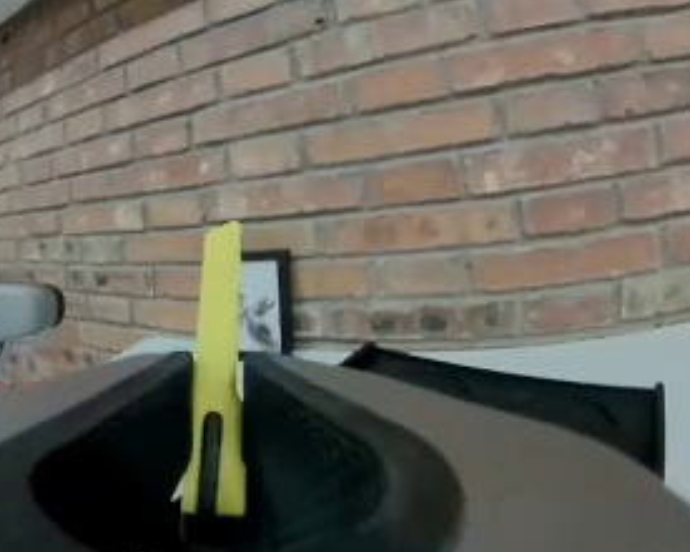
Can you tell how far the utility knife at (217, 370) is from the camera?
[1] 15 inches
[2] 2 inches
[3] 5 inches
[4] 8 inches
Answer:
3
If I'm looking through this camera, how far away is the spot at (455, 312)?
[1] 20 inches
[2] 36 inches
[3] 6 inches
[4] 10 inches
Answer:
1
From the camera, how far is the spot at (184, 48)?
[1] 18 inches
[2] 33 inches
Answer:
1
